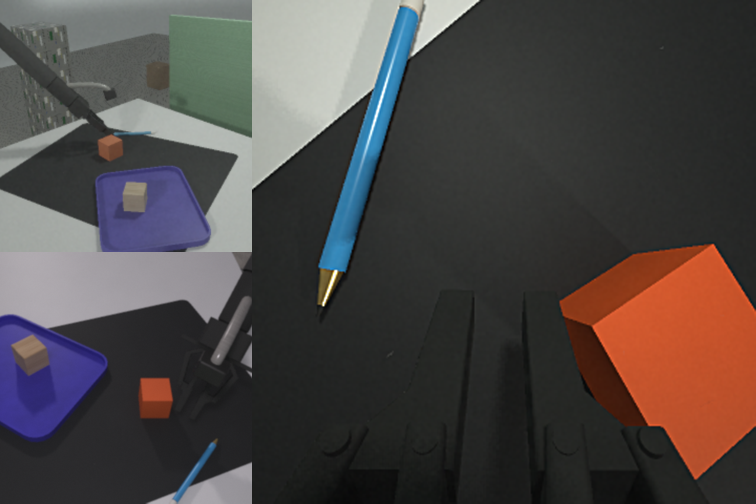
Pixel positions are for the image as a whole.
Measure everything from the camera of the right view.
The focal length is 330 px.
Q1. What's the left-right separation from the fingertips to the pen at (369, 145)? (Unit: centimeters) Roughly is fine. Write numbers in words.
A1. Five centimetres left

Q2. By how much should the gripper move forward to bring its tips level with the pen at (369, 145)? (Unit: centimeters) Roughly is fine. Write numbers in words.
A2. Five centimetres

